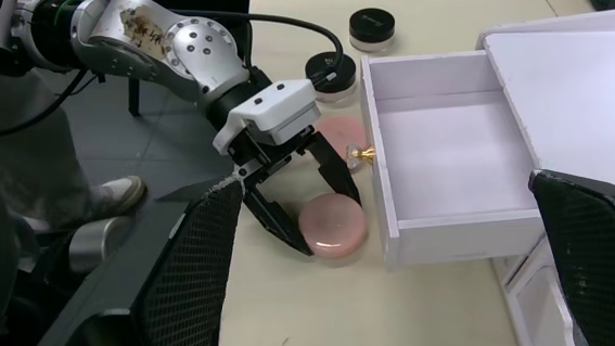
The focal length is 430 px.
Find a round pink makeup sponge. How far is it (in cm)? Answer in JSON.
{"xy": [331, 219], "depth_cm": 34.2}
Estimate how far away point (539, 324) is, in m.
0.273
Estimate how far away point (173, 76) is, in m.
0.320
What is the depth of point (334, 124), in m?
0.420
